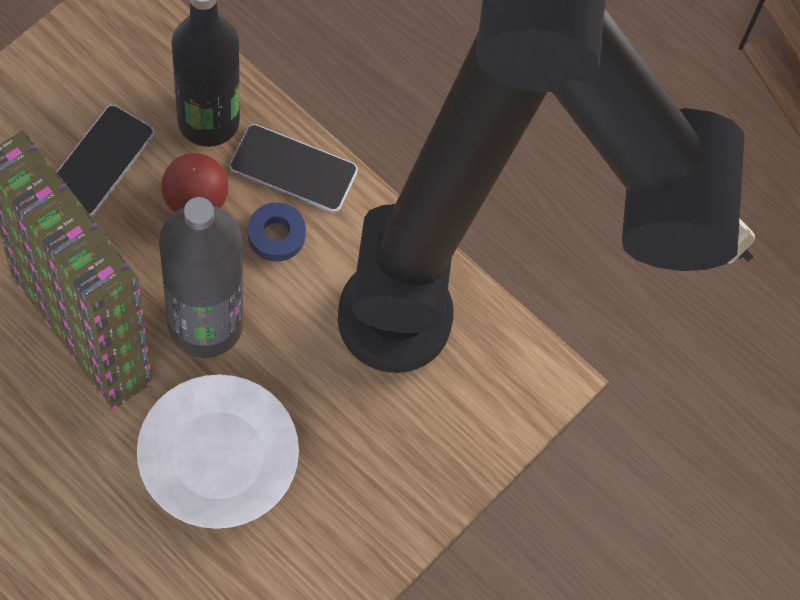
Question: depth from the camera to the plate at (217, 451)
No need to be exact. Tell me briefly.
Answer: 2.3m from the camera.

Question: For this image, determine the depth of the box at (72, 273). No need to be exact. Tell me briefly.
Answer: The box at (72, 273) sits about 2.0m away.

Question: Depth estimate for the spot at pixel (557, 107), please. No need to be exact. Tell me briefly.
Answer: That's 3.5m.

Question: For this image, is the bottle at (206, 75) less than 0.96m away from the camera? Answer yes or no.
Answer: no

